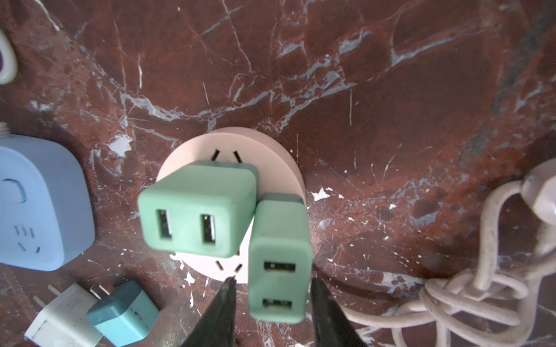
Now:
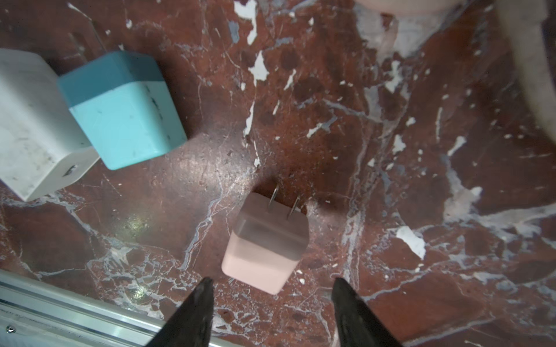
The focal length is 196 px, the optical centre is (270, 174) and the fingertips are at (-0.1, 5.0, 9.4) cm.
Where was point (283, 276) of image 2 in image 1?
out of view
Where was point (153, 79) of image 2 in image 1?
[134, 297]
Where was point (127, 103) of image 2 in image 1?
[122, 322]
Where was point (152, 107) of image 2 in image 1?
[135, 318]
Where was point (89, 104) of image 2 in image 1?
[104, 324]
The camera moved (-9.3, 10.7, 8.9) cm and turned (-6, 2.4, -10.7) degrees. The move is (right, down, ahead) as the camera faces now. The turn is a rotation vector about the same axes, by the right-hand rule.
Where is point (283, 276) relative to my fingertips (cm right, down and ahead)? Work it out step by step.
In image 1: out of view, so can't triangulate
Estimated depth ≈ 11.3 cm
Right of the camera ≈ 0.7 cm
Down from the camera ≈ 5.5 cm
From the fingertips = (right, down, depth) - fingertips = (0.7, 5.5, 11.3) - (-0.1, 5.0, 9.4) = (0.8, 0.5, 1.9) cm
Between the fingers? maybe
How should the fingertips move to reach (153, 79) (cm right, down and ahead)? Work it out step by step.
In image 1: (134, 297)
Lens distortion: small, but non-square pixels can throw off triangulation
Estimated depth ≈ 9.7 cm
Right of the camera ≈ -5.8 cm
Down from the camera ≈ -4.5 cm
From the fingertips = (right, down, depth) - fingertips = (-5.8, -4.5, 9.7) - (-0.1, 5.0, 9.4) = (-5.7, -9.5, 0.3) cm
Between the fingers? no
